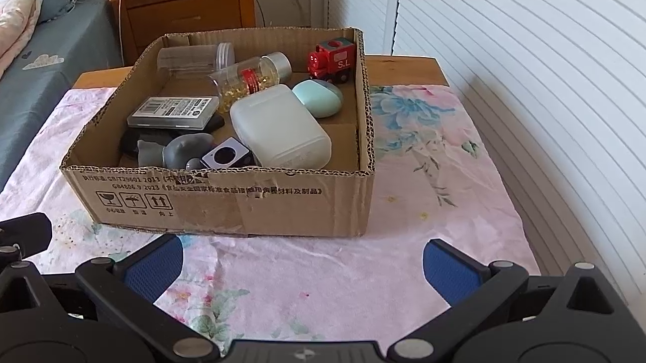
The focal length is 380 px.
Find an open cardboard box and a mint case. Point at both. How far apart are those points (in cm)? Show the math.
Open cardboard box: at (237, 206), depth ≈ 27.6 cm
Mint case: at (317, 98), depth ≈ 38.6 cm
Difference in the image plane ≈ 11.6 cm
Depth difference = 38.6 − 27.6 = 11.0 cm
Total distance = √(difference in the image plane² + depth difference²) = √(11.6² + 11.0²) = 16.0 cm
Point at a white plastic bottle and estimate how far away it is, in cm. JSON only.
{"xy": [280, 128], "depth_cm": 32.0}
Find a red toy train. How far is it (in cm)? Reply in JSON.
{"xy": [335, 61], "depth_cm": 42.1}
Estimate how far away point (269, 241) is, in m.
0.306
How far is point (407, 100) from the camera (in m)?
0.439
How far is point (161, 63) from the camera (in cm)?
42.1
